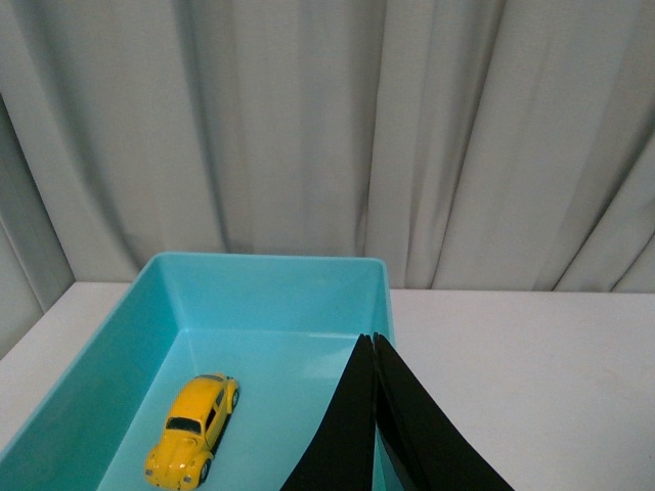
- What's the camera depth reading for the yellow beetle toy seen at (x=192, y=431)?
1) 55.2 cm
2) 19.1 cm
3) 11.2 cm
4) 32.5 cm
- 4
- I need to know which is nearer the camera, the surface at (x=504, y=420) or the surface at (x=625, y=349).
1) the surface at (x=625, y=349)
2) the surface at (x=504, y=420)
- 2
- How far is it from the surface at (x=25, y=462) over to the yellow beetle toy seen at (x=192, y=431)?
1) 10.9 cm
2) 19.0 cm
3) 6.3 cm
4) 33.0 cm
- 1
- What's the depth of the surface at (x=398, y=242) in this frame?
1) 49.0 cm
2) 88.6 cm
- 1
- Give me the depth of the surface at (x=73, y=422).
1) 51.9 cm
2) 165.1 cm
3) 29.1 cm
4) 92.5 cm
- 3
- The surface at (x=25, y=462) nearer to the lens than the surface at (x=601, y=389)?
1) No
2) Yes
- 2
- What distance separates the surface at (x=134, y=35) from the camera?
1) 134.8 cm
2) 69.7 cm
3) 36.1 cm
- 3
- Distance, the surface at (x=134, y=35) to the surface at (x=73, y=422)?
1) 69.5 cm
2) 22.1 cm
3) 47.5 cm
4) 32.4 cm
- 4
